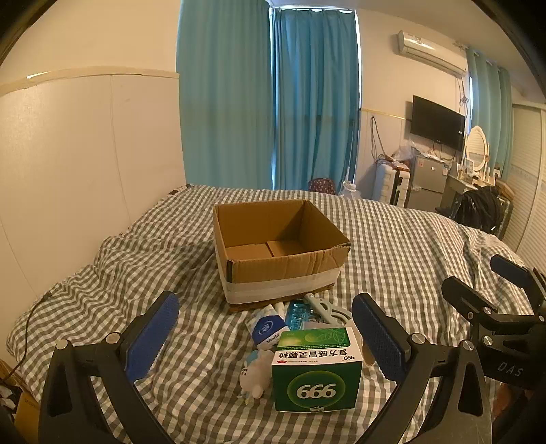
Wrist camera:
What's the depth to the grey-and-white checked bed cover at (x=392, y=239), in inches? 19.7
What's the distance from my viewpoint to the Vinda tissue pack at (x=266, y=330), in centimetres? 27.2
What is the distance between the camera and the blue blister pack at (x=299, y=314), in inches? 13.6
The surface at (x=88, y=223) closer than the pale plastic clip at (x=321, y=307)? no
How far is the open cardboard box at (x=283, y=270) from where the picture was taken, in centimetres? 30.4
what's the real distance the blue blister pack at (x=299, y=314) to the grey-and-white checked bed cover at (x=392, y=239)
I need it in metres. 0.351
